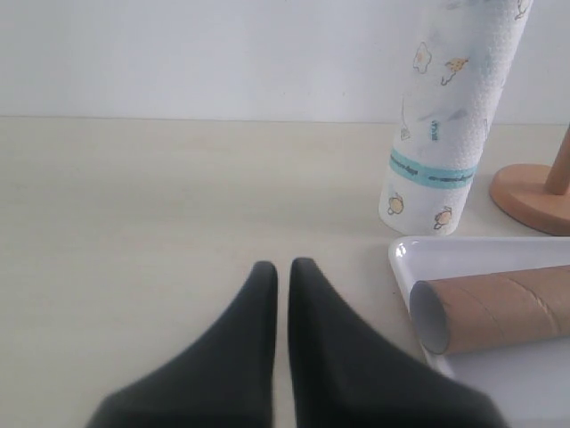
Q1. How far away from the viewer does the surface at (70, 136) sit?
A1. approximately 23.5 inches

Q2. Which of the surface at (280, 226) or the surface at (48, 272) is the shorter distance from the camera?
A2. the surface at (48, 272)

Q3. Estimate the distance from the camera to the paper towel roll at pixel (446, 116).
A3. approximately 14.7 inches

